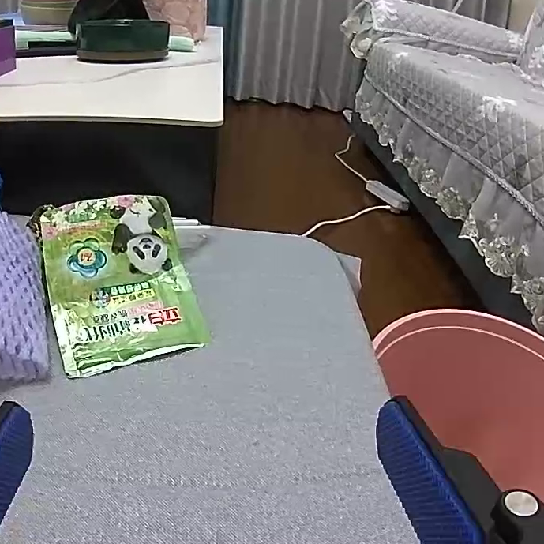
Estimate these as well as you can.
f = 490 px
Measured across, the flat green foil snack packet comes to 10 cm.
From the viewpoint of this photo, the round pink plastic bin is 41 cm away.
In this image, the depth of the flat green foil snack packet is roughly 33 cm.
